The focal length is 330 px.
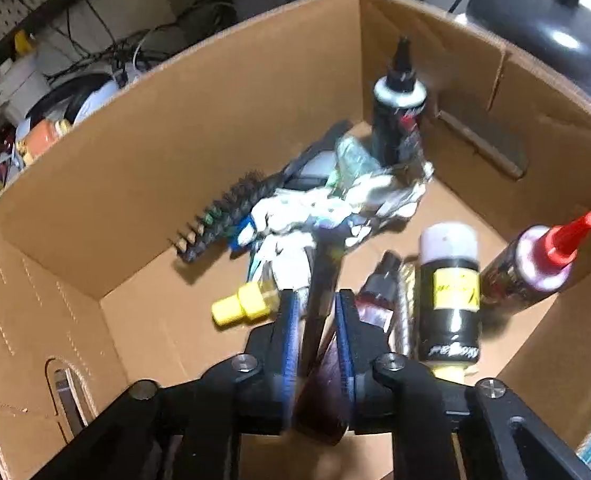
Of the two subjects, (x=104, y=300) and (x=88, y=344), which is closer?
(x=88, y=344)

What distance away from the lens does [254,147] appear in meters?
0.261

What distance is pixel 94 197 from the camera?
0.669 ft

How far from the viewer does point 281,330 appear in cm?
9.7

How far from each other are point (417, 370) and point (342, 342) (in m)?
0.025

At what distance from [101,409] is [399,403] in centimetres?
21.5

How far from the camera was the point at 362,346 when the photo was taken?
0.091 m

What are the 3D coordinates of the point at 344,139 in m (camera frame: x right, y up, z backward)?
(0.043, 0.090, -0.282)

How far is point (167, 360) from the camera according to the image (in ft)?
0.795

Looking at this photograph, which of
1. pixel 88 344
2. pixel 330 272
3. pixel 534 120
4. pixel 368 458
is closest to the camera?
pixel 330 272

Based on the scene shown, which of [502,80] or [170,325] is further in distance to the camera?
[170,325]

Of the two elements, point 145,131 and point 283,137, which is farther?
point 283,137

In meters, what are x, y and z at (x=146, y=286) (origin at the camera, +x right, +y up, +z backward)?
(-0.137, -0.044, -0.277)

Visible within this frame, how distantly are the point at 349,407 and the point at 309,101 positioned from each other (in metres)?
0.244

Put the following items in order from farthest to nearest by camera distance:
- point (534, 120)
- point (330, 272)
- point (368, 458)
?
point (368, 458) > point (534, 120) > point (330, 272)

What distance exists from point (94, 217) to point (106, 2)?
644 millimetres

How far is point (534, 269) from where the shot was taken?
0.439ft

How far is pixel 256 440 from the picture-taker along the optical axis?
8.01 inches

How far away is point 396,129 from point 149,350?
0.880 ft

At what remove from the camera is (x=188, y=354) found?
0.242 metres

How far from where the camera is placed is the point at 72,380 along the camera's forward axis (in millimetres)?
171

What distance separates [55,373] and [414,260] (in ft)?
0.905

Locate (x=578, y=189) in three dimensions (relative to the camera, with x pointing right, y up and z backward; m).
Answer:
(0.171, 0.027, -0.141)
